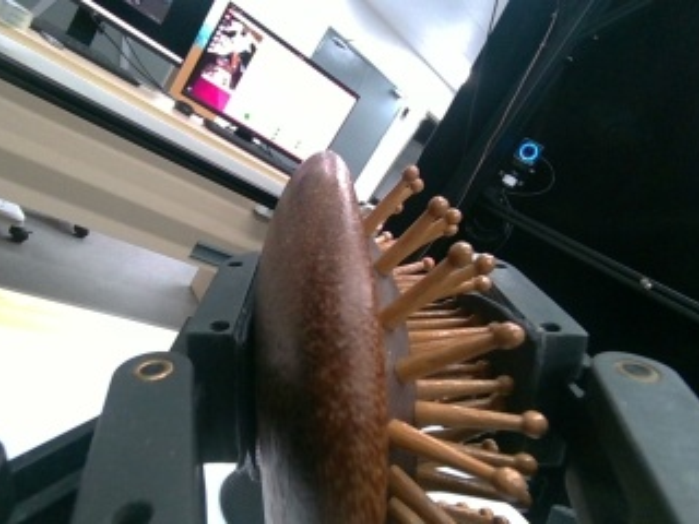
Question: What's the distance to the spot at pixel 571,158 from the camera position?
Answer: 1.512 m

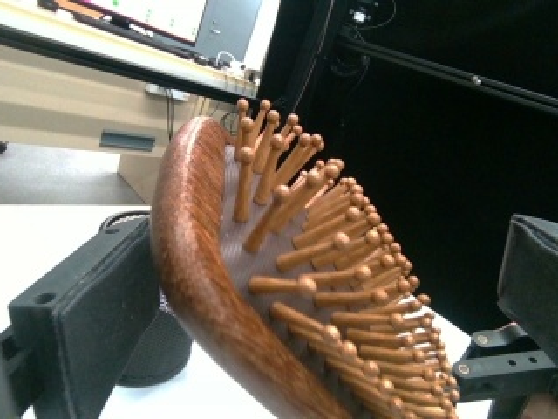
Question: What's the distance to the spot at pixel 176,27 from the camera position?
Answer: 1.685 m

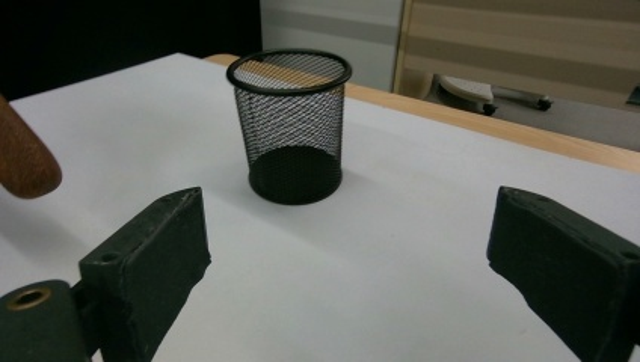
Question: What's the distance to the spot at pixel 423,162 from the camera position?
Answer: 0.315 m

